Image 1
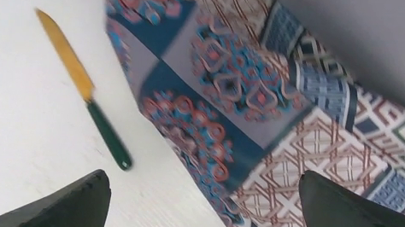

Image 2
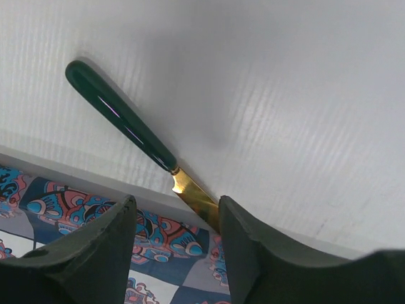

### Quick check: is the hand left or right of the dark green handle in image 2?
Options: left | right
right

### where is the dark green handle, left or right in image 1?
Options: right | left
left

